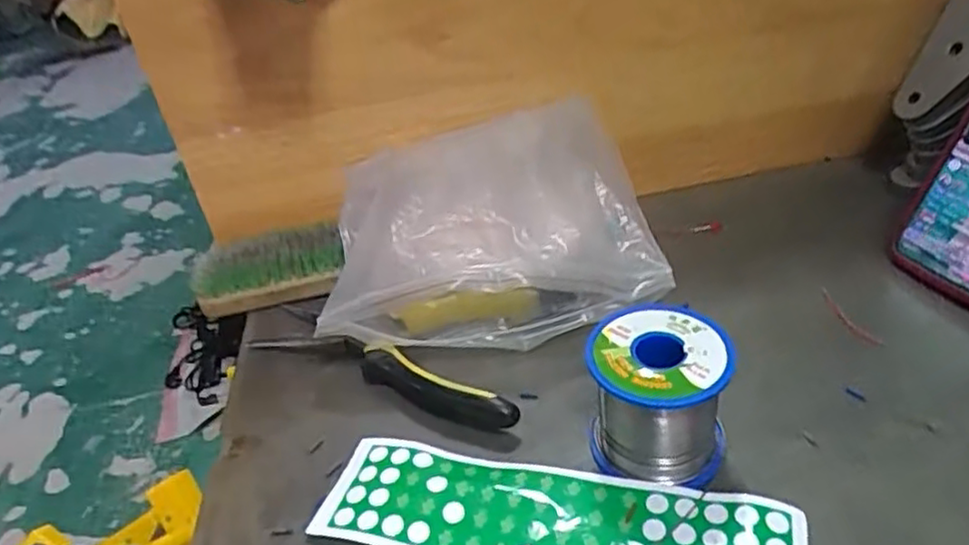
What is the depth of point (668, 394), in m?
0.31
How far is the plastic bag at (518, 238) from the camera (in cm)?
45.1
